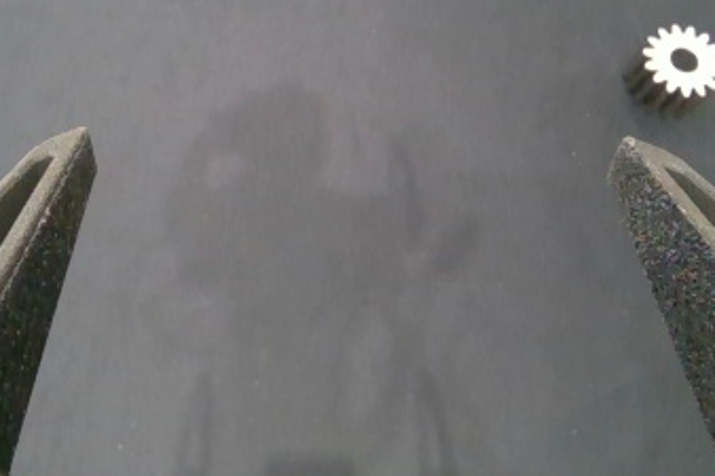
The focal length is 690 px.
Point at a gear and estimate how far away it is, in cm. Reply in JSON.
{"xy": [673, 77], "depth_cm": 35.5}
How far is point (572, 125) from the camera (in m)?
0.38
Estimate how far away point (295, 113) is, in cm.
38.0
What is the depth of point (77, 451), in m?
0.32
